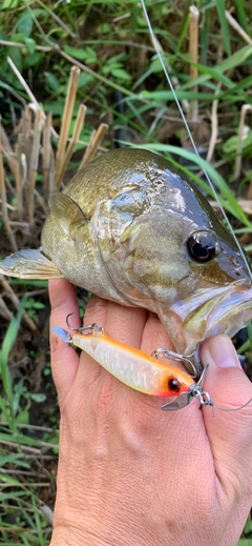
From the lens, the dry reed stalk at column 66, row 121 is about 0.434m away.
The span of the minnow lure at column 129, row 363 from edge to edge is 0.014m.
To grasp the dry reed stalk at column 66, row 121, the gripper must open about 0.005m.
The camera depth at the treble hook at column 175, row 358 is 0.304m.
Between the minnow lure at column 129, row 363 and the treble hook at column 175, row 358, the physically larger object is the minnow lure.
The straight-line distance between the minnow lure at column 129, row 363 and the treble hook at column 175, row 358 is 0.020m.
The estimated depth of the minnow lure at column 129, row 363 from the camera is 0.301m.
